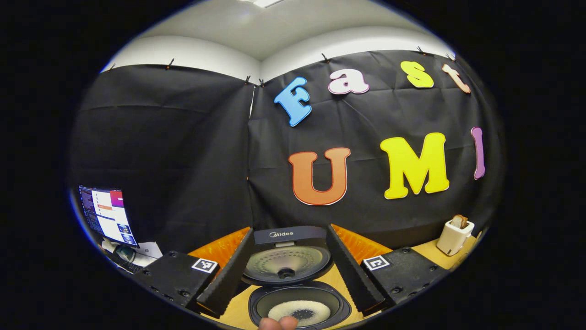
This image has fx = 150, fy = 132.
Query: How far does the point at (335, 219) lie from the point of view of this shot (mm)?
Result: Estimated at 590 millimeters.
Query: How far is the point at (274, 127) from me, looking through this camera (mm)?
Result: Roughly 869 millimeters from the viewpoint.
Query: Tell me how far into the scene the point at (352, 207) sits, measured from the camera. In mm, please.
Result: Close to 568 millimeters.
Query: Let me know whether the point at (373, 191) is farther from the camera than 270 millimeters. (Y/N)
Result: Y
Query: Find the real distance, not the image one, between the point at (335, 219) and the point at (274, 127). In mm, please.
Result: Estimated: 686 millimeters.
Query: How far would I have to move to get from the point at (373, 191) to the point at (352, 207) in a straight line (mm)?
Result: Close to 119 millimeters.
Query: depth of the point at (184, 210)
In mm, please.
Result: Roughly 572 millimeters.
